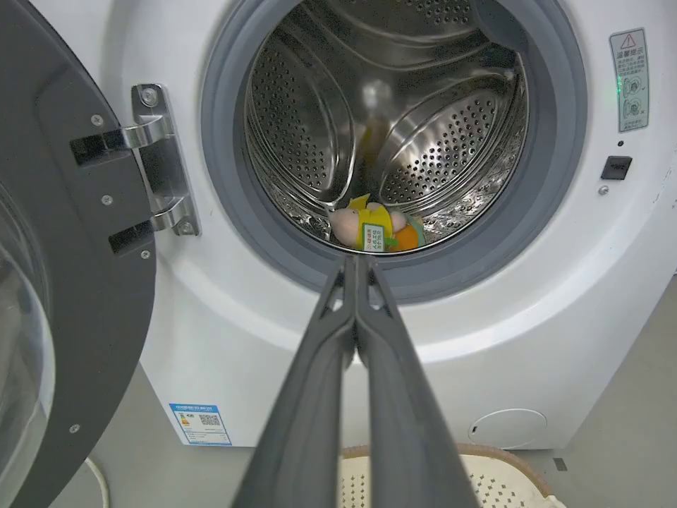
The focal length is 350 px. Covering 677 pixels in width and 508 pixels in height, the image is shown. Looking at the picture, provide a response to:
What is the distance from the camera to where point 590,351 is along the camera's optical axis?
1.276 ft

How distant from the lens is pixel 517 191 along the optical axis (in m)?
0.344

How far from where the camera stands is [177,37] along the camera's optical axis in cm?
26.7

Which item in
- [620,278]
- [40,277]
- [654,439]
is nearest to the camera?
[40,277]

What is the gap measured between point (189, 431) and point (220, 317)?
0.255m

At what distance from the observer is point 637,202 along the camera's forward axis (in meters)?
0.299

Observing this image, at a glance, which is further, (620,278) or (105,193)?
(620,278)

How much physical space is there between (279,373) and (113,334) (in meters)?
0.200

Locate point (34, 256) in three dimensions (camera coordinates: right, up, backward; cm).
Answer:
(-20.3, -0.2, -23.8)

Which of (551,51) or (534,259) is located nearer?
(551,51)

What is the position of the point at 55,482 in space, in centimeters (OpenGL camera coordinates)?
(-23.2, -18.7, -29.0)

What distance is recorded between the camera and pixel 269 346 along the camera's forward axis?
16.46 inches

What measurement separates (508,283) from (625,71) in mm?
220

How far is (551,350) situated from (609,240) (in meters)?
0.146

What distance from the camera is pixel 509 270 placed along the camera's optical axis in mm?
360

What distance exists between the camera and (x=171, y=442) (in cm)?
58.9

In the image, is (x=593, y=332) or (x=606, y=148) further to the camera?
(x=593, y=332)

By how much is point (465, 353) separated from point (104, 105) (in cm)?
41.7

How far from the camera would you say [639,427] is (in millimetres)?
558

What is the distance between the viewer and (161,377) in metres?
0.465

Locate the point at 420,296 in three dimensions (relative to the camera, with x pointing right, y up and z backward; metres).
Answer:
(0.092, -0.049, -0.385)

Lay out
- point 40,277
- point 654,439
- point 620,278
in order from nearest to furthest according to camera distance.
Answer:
point 40,277
point 620,278
point 654,439

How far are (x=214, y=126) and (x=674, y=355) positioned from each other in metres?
0.963
